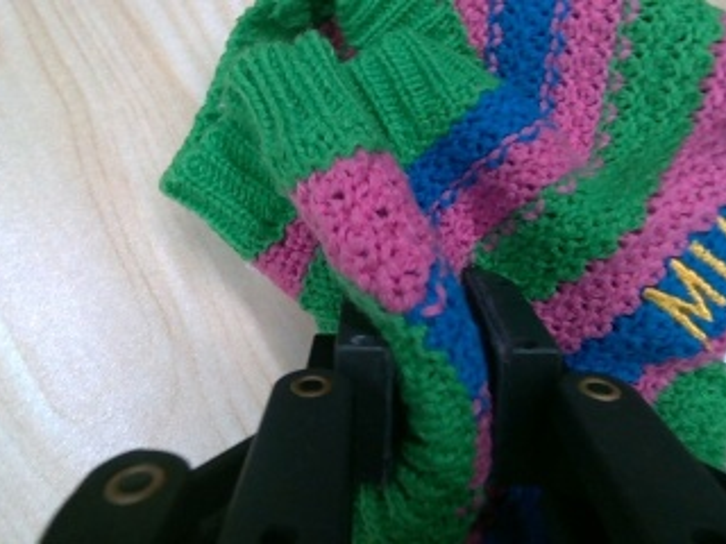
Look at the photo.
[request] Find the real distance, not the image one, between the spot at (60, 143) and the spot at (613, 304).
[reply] Approximately 123 mm.
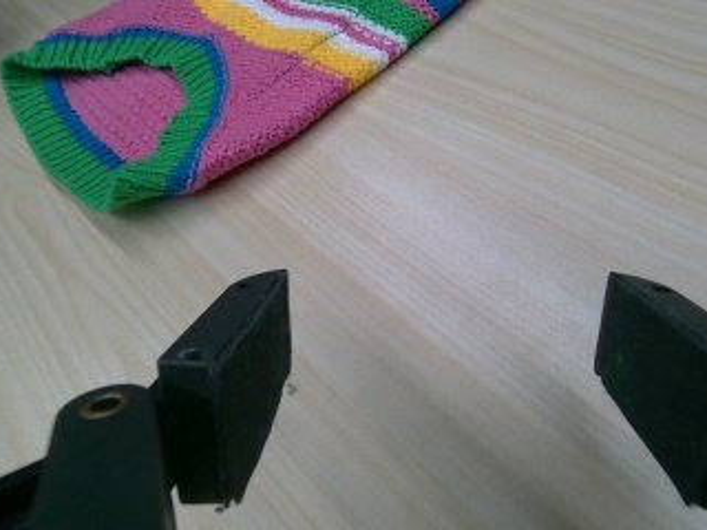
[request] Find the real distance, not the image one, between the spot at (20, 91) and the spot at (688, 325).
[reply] Approximately 287 mm.
